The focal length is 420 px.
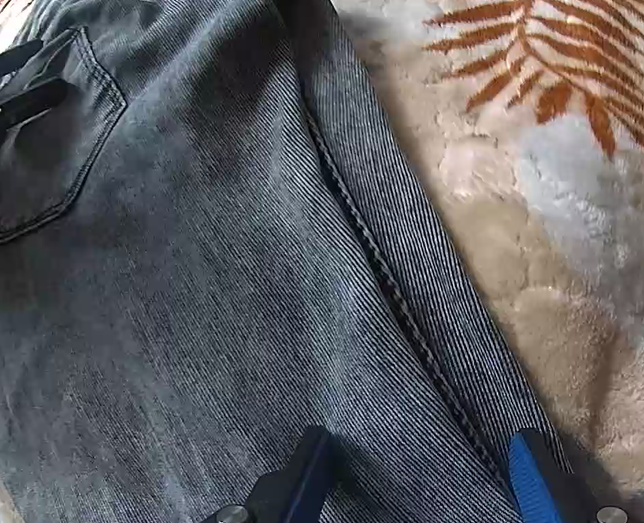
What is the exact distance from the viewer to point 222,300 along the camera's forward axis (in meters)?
0.14

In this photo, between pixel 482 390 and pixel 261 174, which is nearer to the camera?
pixel 482 390

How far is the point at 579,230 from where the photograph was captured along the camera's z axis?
0.12 m

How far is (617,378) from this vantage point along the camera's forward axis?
104 millimetres

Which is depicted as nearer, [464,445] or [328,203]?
[464,445]

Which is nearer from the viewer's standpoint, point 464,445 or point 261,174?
point 464,445

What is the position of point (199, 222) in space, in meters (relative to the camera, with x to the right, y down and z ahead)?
(-0.046, -0.015, 0.152)

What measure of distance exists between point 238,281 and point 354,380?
5.2cm

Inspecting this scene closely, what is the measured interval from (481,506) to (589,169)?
11.4cm

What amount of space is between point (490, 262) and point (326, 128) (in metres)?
0.08

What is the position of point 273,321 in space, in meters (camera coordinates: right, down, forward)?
(-0.016, 0.019, 0.135)

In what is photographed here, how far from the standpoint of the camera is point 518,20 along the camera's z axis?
0.482ft

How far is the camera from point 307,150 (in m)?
0.15

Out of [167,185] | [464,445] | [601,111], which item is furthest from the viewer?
[167,185]

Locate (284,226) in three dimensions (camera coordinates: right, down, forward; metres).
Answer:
(-0.013, -0.012, 0.141)

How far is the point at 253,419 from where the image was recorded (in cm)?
12.6

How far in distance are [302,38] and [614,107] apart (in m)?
0.13

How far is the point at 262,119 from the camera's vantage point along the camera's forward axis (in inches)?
6.23

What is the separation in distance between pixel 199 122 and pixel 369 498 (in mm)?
151

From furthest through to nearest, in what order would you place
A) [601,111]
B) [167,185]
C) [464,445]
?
[167,185] → [601,111] → [464,445]

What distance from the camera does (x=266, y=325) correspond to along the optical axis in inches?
5.33

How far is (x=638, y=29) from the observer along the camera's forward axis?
13.5 centimetres

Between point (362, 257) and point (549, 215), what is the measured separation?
61 millimetres
